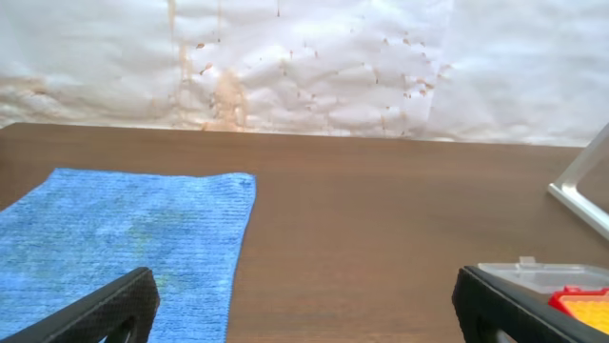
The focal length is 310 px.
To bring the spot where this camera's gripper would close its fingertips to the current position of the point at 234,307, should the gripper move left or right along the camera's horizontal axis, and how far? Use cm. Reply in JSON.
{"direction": "left", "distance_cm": 5.8}

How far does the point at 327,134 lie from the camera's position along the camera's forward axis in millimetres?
619

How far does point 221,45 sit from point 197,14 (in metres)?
0.061

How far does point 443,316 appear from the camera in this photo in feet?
0.915

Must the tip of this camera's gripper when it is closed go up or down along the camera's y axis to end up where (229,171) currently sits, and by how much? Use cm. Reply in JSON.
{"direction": "up", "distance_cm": 3.9}

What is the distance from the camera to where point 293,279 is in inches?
12.08

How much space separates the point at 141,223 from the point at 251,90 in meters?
0.322

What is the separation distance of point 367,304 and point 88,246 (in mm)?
295

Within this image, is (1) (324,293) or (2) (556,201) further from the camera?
(2) (556,201)

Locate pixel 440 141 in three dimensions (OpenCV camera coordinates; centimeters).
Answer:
(28.6, -6.3, 62.0)

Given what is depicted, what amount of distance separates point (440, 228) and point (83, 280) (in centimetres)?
39.5

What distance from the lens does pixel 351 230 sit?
37.5cm

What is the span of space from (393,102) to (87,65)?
1.890 ft

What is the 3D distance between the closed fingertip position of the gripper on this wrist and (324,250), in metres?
0.256

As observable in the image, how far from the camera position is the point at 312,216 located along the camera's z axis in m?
0.394

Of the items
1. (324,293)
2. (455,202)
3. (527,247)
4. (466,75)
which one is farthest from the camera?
(466,75)

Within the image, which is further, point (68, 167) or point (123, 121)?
point (123, 121)

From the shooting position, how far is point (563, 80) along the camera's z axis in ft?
1.886

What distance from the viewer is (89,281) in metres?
0.287

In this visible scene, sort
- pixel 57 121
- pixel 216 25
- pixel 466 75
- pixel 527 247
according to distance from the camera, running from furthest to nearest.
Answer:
pixel 57 121, pixel 466 75, pixel 216 25, pixel 527 247

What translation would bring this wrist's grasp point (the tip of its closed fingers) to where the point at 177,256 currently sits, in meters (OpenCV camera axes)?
(-0.126, 0.052, 0.224)

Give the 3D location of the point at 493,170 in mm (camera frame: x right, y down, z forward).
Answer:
(334, -5, 525)

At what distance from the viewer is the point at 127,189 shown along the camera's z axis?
420 millimetres

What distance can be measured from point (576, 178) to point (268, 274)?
460mm

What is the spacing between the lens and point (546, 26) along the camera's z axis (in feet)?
1.748

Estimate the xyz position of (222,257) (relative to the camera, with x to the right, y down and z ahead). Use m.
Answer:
(-0.080, 0.089, 0.323)

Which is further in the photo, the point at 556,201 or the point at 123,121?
the point at 123,121
